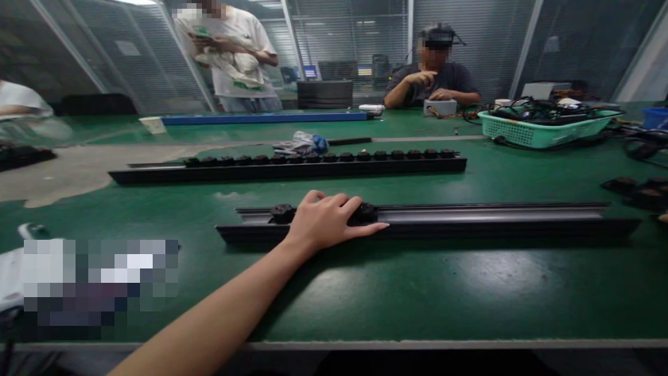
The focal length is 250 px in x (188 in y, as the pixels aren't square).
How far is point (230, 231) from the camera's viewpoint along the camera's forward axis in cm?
42.0

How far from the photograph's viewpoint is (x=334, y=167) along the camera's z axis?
2.109ft

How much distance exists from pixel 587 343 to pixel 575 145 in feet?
2.708

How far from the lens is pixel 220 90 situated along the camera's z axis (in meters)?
1.830

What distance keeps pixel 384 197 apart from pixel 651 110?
1.117 metres

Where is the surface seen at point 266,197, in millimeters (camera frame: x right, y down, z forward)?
(-142, 28, 590)

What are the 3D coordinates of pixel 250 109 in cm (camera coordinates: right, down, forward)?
(-55.9, -72.1, 189.9)

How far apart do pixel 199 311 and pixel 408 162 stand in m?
0.523

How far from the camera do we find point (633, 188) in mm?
390

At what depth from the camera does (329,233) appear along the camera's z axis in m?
0.341

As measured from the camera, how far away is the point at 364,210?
14.57 inches

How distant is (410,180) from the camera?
579 mm

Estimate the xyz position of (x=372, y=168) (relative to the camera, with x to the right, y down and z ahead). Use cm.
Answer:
(9.9, -6.7, 62.3)

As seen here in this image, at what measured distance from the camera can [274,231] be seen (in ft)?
1.351

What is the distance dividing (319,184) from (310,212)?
263 millimetres

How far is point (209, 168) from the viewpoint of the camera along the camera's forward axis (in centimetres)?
71.3

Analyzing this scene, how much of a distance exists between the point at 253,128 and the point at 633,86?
3.581 m

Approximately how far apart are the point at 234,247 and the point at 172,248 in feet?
0.283
